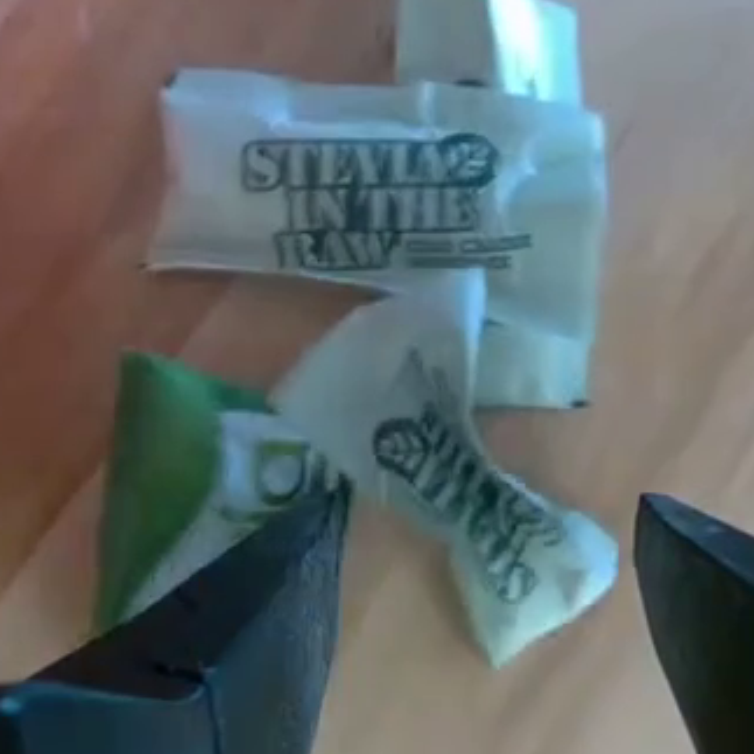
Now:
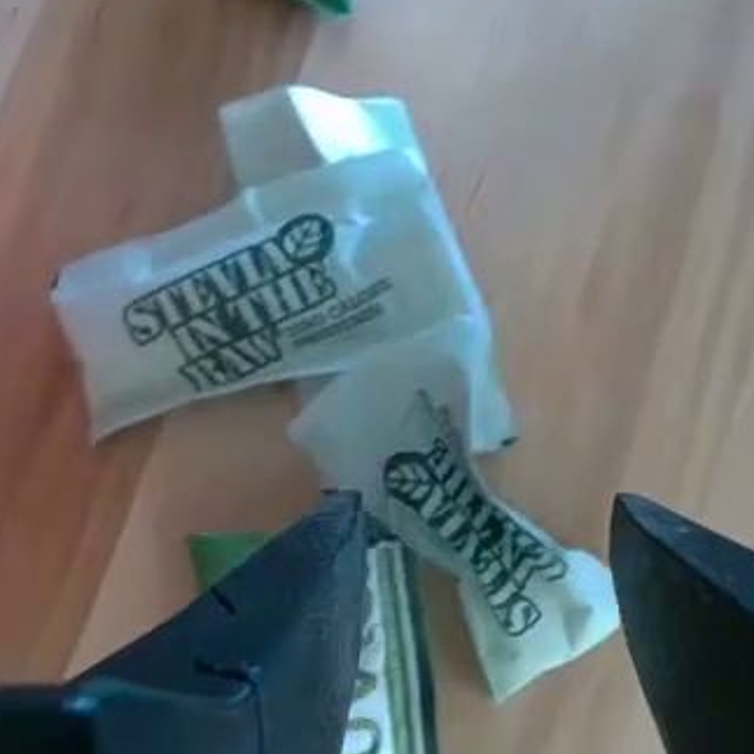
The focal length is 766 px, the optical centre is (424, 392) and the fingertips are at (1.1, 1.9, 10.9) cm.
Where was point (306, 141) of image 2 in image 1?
[488, 33]
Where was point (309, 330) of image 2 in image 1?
[430, 253]
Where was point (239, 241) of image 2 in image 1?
[398, 130]
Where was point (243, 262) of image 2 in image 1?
[397, 154]
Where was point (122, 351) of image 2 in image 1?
[225, 189]
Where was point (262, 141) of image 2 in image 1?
[440, 14]
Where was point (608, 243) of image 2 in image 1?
[726, 240]
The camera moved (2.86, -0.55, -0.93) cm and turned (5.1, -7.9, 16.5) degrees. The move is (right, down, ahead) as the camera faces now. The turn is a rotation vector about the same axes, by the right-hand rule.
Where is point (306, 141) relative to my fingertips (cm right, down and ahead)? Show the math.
In image 1: (488, 33)
Lens distortion: small
Without the rotation = (488, 33) rotated by (-5.1, 7.9, -16.5) degrees = (497, 91)
Disparity in x = 497 − 306 = 191 px
Pixels from centre = 497 − 424 = 73 px
Depth = (focal length × move right − pixels from centre × move ahead) / disparity = (766 × 2.86 − 73 × (-0.93)) / 191 = (2190.76 − (-67.89)) / 191 = 2258.65 / 191 = 11.8 cm
Right of the camera = (x − centre x) × depth / focal length = (306 − 424) × 11.8 / 766 = -1.8 cm
Down from the camera = (y − centre y) × depth / focal length = (141 − 392) × 11.8 / 766 = -3.9 cm
Offset = (right, down, depth) − fingertips = (-1.8, -3.9, 11.8) − (1.1, 1.9, 10.9) = (-2.9, -5.8, 0.9) cm
Between the fingers? no
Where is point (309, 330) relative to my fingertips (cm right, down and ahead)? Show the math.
In image 1: (430, 253)
Lens distortion: small
Without the rotation = (430, 253) rotated by (-5.1, 7.9, -16.5) degrees = (504, 310)
Disparity in x = 504 − 309 = 195 px
Pixels from centre = 504 − 424 = 80 px
Depth = (focal length × move right − pixels from centre × move ahead) / disparity = (766 × 2.86 − 80 × (-0.93)) / 195 = (2190.76 − (-74.4)) / 195 = 2265.16 / 195 = 11.6 cm
Right of the camera = (x − centre x) × depth / focal length = (309 − 424) × 11.6 / 766 = -1.7 cm
Down from the camera = (y − centre y) × depth / focal length = (330 − 392) × 11.6 / 766 = -0.9 cm
Offset = (right, down, depth) − fingertips = (-1.7, -0.9, 11.6) − (1.1, 1.9, 10.9) = (-2.8, -2.8, 0.7) cm
Between the fingers? no
